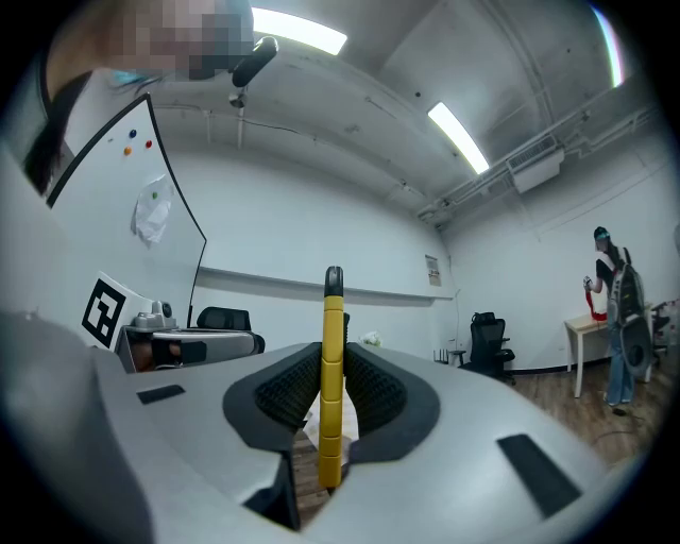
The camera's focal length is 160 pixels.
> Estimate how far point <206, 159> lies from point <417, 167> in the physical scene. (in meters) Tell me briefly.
Roughly 2.96m.
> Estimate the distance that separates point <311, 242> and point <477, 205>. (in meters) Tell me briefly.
I get 3.38m.
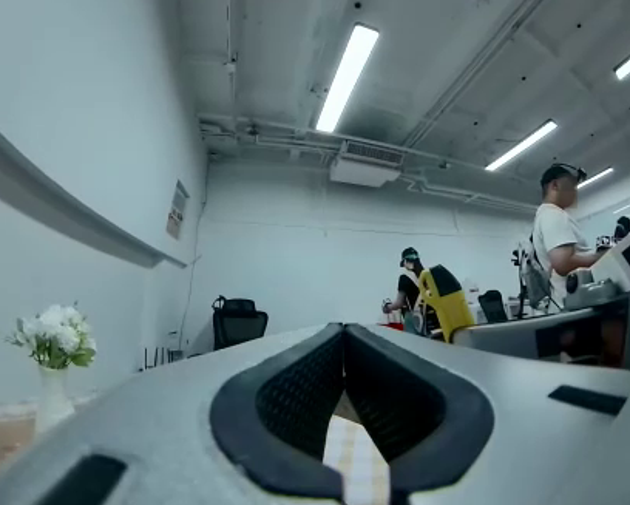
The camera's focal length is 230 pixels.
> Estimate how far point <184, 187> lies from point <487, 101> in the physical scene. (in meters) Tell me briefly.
Roughly 4.29m.
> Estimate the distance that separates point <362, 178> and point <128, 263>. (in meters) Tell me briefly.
I get 3.05m.
